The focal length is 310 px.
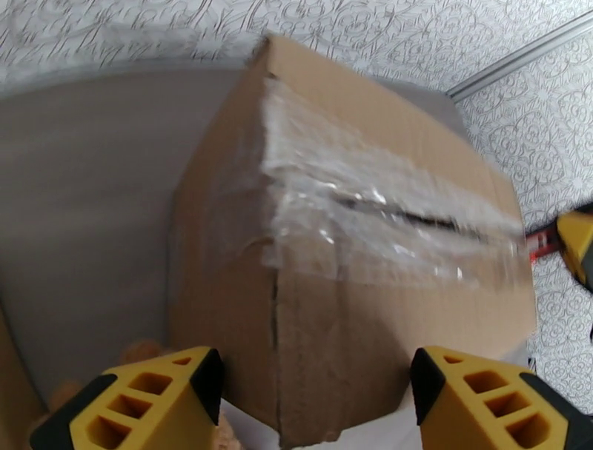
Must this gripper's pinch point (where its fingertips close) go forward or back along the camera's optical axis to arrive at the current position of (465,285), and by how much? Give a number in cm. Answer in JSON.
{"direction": "forward", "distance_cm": 3.5}

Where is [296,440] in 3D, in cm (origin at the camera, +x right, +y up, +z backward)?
(-0.5, -5.6, -6.2)

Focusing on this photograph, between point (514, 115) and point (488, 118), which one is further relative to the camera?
point (488, 118)

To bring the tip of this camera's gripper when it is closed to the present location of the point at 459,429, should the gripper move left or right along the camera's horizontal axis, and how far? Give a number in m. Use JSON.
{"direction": "right", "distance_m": 0.033}

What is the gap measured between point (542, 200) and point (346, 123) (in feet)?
2.27

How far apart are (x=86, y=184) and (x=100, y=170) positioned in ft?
0.05

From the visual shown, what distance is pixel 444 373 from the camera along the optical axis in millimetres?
70

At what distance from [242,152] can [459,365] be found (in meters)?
0.09

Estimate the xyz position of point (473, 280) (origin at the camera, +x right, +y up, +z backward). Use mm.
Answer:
(75, -31, -132)

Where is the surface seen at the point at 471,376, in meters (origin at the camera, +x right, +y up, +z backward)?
(0.042, -0.043, -0.067)

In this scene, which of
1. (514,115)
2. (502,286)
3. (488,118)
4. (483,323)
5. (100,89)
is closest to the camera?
(483,323)

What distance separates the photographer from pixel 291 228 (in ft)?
0.26

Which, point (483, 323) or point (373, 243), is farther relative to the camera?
point (483, 323)

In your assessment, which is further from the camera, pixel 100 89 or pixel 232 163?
pixel 100 89

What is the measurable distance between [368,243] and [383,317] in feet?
0.08

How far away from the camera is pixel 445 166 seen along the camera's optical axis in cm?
14.3

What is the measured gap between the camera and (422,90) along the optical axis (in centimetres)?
54.4

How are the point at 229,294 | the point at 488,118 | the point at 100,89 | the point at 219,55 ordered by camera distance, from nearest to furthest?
1. the point at 229,294
2. the point at 100,89
3. the point at 219,55
4. the point at 488,118

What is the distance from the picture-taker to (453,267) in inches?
4.78

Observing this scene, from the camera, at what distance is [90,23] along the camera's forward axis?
0.543 feet

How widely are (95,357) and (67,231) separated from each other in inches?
3.58

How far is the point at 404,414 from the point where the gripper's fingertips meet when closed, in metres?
0.29

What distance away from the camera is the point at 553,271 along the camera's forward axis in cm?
56.6

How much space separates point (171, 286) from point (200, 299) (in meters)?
0.09

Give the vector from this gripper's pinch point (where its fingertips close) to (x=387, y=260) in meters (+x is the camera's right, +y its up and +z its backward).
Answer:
(0.021, 0.034, -0.007)

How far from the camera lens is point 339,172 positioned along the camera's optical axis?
0.10 metres

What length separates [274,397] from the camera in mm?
64
